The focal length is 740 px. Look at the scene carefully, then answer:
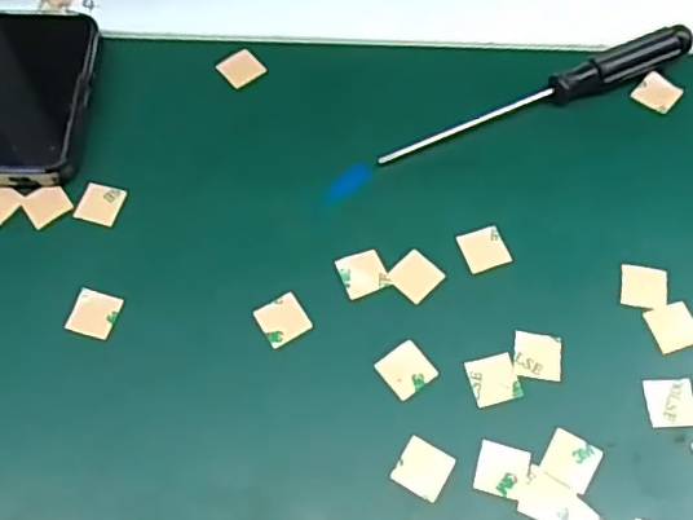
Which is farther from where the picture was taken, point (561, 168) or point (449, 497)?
point (561, 168)

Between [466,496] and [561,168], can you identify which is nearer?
[466,496]

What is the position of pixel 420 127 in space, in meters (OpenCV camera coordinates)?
(0.029, -0.051, 0.284)

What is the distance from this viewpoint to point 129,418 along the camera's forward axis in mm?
238

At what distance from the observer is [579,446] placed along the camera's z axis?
23.1 cm

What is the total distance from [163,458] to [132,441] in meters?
0.012

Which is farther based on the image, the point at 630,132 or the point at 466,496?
the point at 630,132

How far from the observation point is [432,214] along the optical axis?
26.9 cm

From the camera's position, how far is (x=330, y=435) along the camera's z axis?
0.767ft

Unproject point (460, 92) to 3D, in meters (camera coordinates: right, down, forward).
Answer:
(0.045, -0.066, 0.291)

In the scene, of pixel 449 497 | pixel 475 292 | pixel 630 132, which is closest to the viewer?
pixel 449 497

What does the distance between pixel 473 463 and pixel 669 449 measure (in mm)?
61

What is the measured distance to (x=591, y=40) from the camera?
12.00 inches

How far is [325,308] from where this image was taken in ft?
0.834

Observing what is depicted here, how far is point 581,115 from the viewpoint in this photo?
11.36 inches

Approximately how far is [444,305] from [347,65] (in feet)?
0.361

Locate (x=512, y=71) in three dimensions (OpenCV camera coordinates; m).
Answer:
(0.066, -0.075, 0.295)

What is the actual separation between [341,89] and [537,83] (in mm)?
77

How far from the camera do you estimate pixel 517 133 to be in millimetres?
284

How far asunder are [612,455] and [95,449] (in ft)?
0.532

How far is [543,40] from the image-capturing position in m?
0.307

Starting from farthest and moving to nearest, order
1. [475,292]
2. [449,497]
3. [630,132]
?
[630,132]
[475,292]
[449,497]

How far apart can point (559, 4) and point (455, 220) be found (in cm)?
12.3
